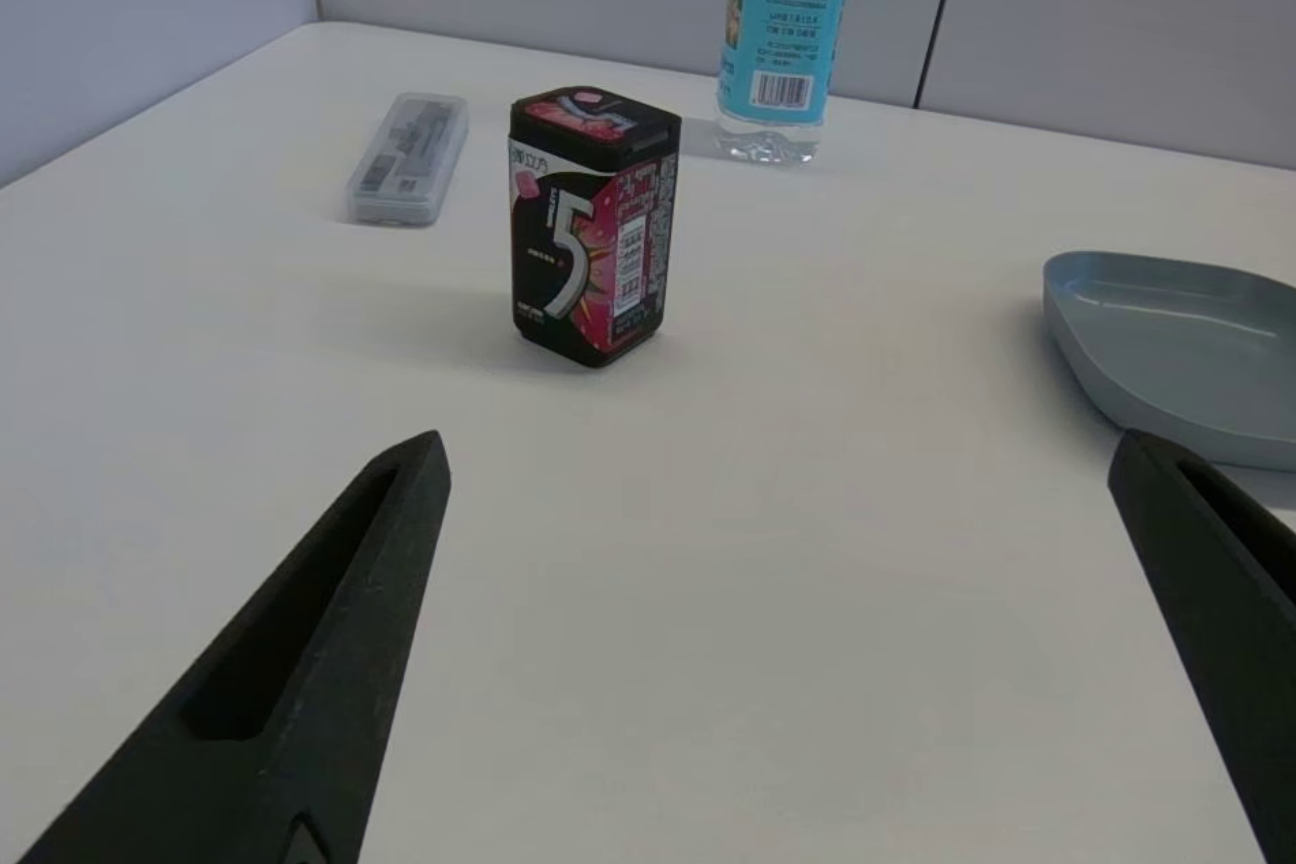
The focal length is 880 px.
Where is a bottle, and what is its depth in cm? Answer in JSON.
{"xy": [770, 74], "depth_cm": 44.4}
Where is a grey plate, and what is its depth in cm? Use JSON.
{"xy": [1224, 365], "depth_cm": 36.4}
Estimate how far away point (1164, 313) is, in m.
0.391
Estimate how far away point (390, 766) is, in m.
0.189
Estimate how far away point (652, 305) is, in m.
0.317
